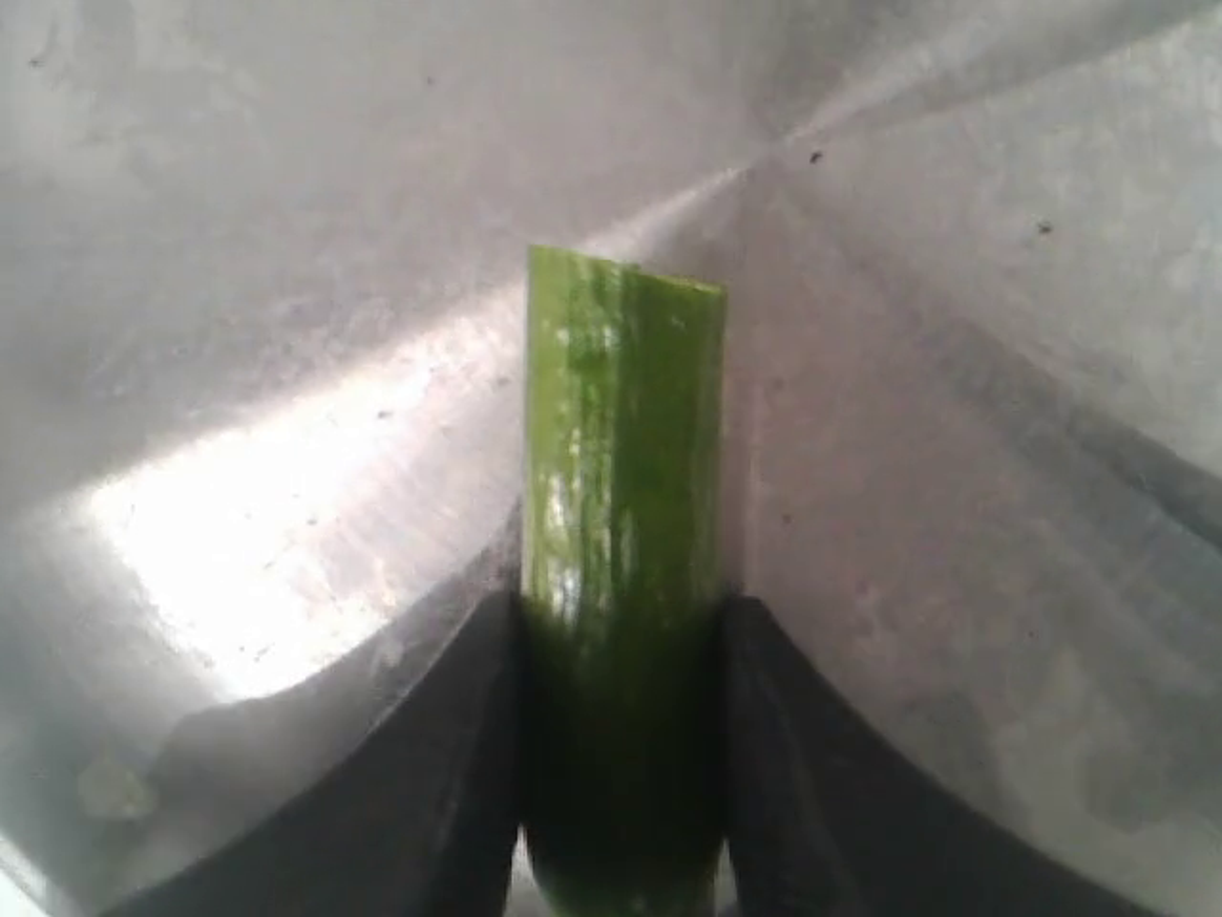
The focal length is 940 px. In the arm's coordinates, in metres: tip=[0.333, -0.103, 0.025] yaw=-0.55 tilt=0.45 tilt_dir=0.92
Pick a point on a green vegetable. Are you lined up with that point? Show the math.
Green vegetable: at (625, 440)
Spot straight below the gripper: (621, 667)
Gap right in the image ≈ -0.001 m
Gap up in the image ≈ 0.027 m
Image right, in the arm's axes = (cos(yaw), sin(yaw)) = (cos(-0.55), sin(-0.55)) = (0.853, -0.523)
Image up, in the arm's axes = (-sin(yaw), cos(yaw)) = (0.523, 0.853)
Move = gap right × image right + gap up × image up = -0.001 × (0.853, -0.523) + 0.027 × (0.523, 0.853) = (0.013, 0.024) m
New position = tip + move = (0.333, -0.103) + (0.013, 0.024) = (0.346, -0.079) m
Distance to move = √(0.013² + 0.024²) = 0.027 m
Lined up (within 0.02 m)? 0.027 ≥ 0.02, so no
